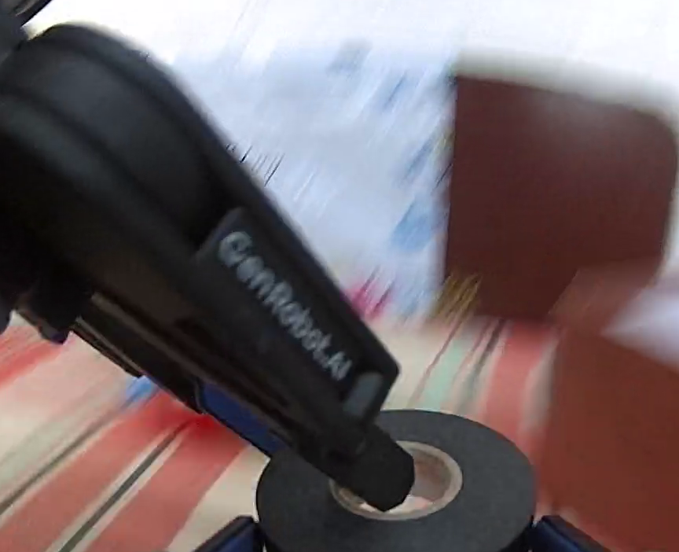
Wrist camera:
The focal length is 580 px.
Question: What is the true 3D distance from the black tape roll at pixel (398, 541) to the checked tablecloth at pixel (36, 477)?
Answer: Roughly 231 mm.

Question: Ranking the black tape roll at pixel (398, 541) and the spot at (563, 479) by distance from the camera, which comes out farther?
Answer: The spot at (563, 479).

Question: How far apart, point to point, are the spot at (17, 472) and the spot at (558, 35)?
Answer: Roughly 513 mm.

